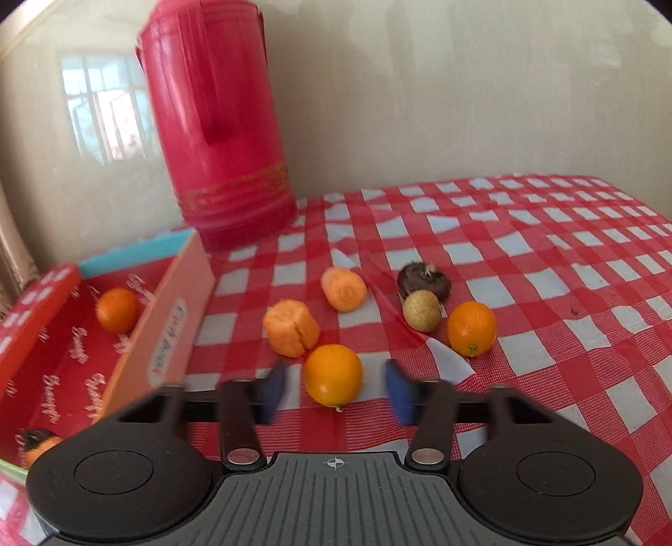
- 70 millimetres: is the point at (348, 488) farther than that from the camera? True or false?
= false
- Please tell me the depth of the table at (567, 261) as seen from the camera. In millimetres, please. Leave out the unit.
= 232
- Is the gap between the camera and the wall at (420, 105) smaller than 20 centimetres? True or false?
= false
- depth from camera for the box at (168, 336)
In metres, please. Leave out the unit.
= 0.181
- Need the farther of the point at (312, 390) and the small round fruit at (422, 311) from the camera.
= small round fruit at (422, 311)
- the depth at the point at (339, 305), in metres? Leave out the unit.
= 0.223
